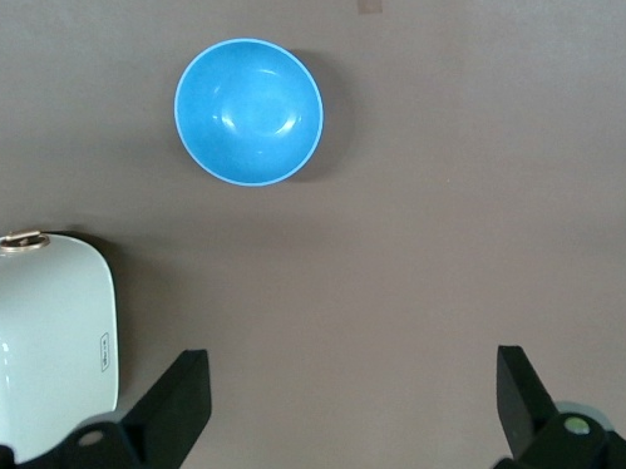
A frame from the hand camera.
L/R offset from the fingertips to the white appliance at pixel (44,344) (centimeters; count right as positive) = -28
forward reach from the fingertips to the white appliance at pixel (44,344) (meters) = 0.24
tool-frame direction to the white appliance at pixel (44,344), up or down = down
